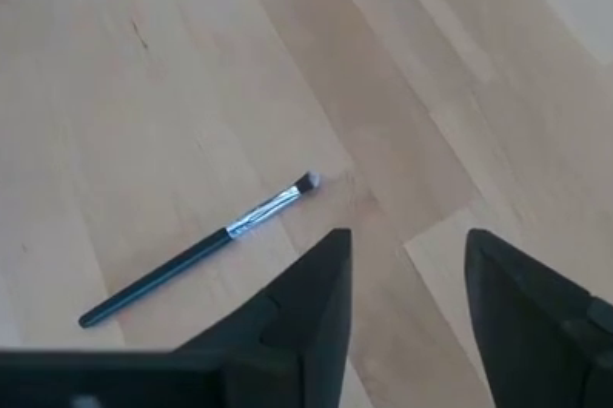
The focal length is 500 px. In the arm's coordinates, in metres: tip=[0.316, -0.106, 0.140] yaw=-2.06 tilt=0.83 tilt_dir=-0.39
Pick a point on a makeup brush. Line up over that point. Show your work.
Makeup brush: at (219, 239)
Spot straight below the gripper: (420, 352)
Gap right in the image: about -0.098 m
Gap up in the image: about 0.054 m
Image right, in the arm's axes = (cos(yaw), sin(yaw)) = (cos(-2.06), sin(-2.06)) = (-0.470, -0.883)
Image up, in the arm's axes = (-sin(yaw), cos(yaw)) = (0.883, -0.470)
Move = gap right * image right + gap up * image up = -0.098 * (-0.470, -0.883) + 0.054 * (0.883, -0.470) = (0.094, 0.061) m
New position = tip + move = (0.316, -0.106) + (0.094, 0.061) = (0.410, -0.045) m
Length of the move = sqrt(0.094^2 + 0.061^2) = 0.112 m
Already lined up (within 0.02 m)? 0.112 >= 0.02, so no
